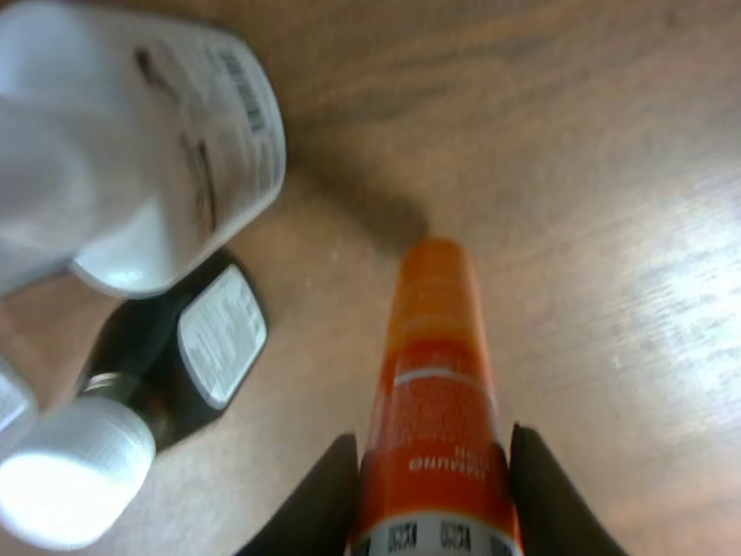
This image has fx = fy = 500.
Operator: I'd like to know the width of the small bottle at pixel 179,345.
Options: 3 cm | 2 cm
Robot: 3 cm
